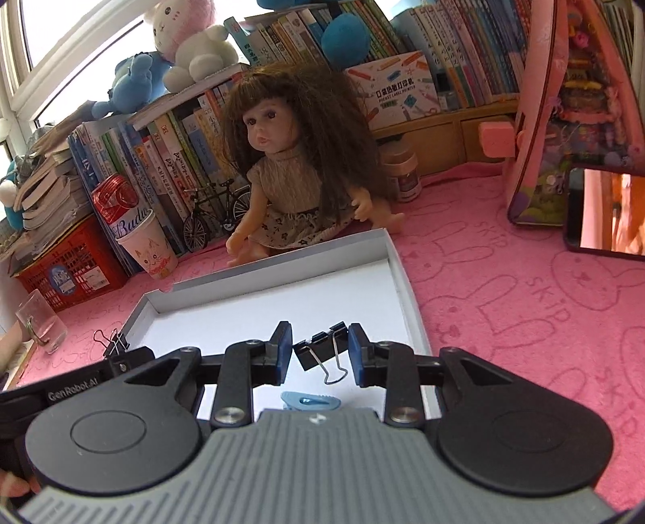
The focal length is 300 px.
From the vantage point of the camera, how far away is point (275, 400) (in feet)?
0.647

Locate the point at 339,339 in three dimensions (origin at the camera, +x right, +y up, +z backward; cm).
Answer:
(1.0, -4.1, -14.5)

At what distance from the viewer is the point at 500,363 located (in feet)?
0.532

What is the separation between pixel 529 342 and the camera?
164 mm

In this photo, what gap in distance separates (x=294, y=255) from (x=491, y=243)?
19.6 cm

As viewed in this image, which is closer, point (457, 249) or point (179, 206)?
point (457, 249)

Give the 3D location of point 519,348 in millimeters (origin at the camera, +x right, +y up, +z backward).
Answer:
(136, -62, -164)

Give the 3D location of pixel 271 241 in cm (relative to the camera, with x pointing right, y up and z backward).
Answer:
(-6.0, 2.0, -37.6)

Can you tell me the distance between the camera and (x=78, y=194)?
15.79 inches

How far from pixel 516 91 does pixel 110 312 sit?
777mm

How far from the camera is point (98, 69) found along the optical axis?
473 mm

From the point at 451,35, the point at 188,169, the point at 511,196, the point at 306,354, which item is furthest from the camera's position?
the point at 188,169

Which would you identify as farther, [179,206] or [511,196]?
[179,206]

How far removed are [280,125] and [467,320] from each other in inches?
10.40

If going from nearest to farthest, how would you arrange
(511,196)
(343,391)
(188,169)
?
(343,391), (511,196), (188,169)

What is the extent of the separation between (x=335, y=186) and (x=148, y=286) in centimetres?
34.0

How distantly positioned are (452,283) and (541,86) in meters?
0.198

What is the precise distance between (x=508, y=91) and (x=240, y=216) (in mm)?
494

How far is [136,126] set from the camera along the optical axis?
38.7 centimetres

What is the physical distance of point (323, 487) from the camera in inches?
1.47

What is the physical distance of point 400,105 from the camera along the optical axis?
37.0 centimetres

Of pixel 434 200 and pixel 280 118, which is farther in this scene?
pixel 434 200

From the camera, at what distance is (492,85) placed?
36.3 centimetres
